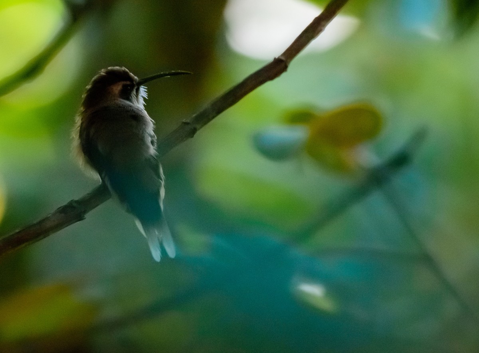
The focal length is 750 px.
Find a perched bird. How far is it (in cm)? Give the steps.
Location: (125, 148)
Endpoints: (102, 69), (158, 260)
Size in pixels = √((158 - 102)² + (260 - 69)²) = 199 px
Physical size ≈ 8.4 cm
Depth = focal length · physical size / size in pixels = 750 · 8.4 / 199 = 31.7 cm
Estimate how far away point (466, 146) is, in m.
0.350
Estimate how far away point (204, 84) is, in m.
0.386
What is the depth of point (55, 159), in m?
0.383
